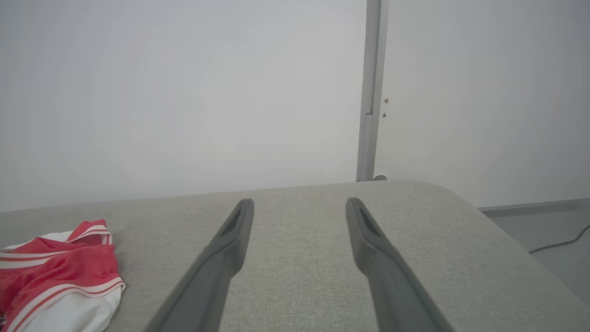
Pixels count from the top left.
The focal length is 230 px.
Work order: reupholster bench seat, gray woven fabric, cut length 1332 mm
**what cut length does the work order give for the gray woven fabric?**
The work order gives a cut length of 1332 mm.

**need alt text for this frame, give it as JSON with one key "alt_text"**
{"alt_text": "Two dark gripper fingers over a gray fabric-like surface, with a crumpled striped cloth at left and a pale wall behind"}

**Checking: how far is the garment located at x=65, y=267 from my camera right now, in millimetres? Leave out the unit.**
212

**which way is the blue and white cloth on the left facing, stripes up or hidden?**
The cloth on the left is red and white, not blue and white, and its stripes are visible.

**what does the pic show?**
A gripper's two fingers reach over a gray padded-looking surface with a crumpled piece of striped fabric at the left edge and a plain pale wall behind.

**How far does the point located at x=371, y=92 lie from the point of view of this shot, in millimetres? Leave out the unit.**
569

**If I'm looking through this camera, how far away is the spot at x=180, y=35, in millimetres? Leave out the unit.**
477

